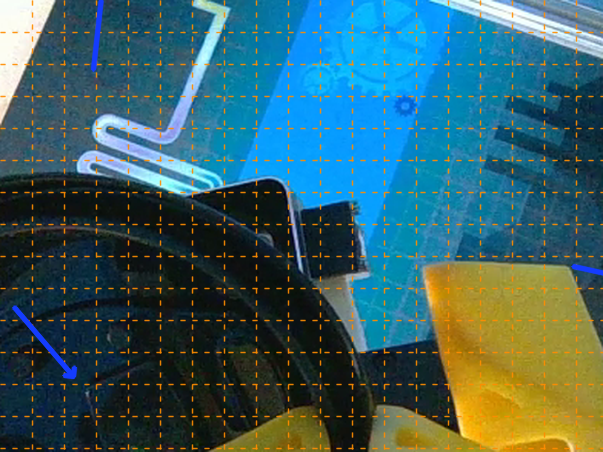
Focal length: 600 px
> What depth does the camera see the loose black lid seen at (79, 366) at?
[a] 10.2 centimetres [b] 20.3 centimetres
[a] 10.2 centimetres
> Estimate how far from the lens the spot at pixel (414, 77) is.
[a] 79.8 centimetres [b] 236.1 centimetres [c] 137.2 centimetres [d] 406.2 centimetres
[a] 79.8 centimetres
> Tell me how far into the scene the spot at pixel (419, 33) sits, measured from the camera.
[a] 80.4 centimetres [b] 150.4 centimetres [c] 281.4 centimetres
[a] 80.4 centimetres
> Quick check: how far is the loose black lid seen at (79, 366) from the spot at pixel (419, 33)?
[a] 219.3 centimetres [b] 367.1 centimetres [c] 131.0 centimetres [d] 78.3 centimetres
[d] 78.3 centimetres
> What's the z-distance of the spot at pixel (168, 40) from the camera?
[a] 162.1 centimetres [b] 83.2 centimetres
[b] 83.2 centimetres
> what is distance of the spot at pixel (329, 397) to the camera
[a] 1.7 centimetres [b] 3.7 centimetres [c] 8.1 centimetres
[c] 8.1 centimetres
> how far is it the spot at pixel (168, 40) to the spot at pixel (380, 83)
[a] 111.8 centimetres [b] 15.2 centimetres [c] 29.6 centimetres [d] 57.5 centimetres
[c] 29.6 centimetres
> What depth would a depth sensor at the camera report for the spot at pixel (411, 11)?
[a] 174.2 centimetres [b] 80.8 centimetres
[b] 80.8 centimetres
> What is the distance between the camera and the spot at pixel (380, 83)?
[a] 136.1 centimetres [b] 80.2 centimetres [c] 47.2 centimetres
[b] 80.2 centimetres
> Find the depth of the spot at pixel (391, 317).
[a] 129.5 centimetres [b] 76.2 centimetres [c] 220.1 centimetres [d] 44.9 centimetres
[b] 76.2 centimetres
